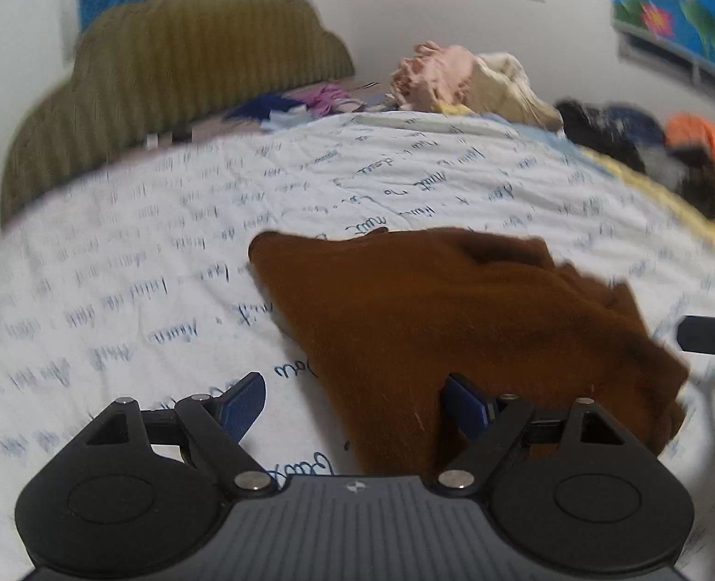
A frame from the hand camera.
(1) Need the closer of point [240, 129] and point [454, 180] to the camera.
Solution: Point [454, 180].
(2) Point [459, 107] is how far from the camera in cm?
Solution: 73.1 centimeters.
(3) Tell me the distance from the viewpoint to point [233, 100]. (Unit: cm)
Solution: 127.1 centimeters.
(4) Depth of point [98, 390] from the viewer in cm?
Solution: 19.2 centimeters.
